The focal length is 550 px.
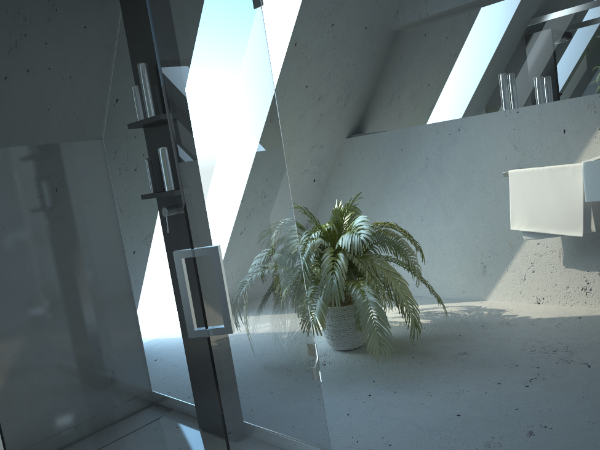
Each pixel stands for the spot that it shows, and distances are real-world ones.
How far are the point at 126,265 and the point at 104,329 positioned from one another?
0.33 meters

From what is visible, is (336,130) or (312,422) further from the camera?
(336,130)

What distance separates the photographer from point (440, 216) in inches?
149

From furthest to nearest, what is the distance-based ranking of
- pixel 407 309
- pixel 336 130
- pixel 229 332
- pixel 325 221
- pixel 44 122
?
1. pixel 325 221
2. pixel 336 130
3. pixel 407 309
4. pixel 44 122
5. pixel 229 332

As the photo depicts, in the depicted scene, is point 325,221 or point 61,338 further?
point 325,221

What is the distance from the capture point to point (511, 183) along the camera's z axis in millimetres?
3186

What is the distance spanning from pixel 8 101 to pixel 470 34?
8.91 ft

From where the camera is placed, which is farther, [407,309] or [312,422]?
[407,309]

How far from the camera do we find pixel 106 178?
2.69 meters

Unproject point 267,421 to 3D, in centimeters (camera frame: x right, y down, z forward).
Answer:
(-7, 43, 118)

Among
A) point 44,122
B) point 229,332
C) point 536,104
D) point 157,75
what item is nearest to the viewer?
point 229,332

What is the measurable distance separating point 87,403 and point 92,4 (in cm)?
179

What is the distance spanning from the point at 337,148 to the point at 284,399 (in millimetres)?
3035

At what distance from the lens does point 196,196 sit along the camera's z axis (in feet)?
3.07

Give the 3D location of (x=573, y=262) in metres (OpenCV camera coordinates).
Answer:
(1.63, 0.22, 3.23)

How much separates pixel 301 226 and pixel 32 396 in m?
1.56

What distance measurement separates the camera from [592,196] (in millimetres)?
2719

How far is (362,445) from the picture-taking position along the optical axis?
6.91 ft

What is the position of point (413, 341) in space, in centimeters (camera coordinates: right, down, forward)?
(65, 67, 312)

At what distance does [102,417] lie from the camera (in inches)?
104

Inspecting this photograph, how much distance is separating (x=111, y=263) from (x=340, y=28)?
77.9 inches

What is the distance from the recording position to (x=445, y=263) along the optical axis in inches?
150

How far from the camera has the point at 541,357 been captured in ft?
8.66
